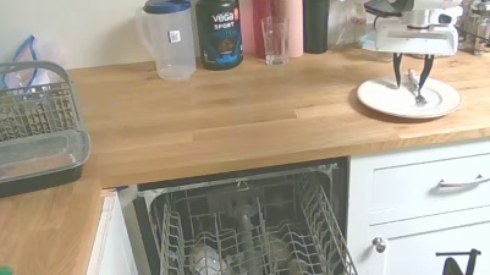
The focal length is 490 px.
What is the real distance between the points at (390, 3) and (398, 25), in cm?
15.0
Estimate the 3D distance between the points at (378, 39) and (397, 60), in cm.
7.5
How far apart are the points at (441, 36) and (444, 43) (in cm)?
1.9
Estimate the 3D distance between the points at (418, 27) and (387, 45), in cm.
8.5
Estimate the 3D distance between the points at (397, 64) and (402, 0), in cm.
24.5
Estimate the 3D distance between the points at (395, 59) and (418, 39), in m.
0.074
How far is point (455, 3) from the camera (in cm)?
104.5
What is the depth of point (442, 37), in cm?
117.6
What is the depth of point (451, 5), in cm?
105.1
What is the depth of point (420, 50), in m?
1.196
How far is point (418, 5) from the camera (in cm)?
102.8
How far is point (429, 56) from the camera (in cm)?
120.6
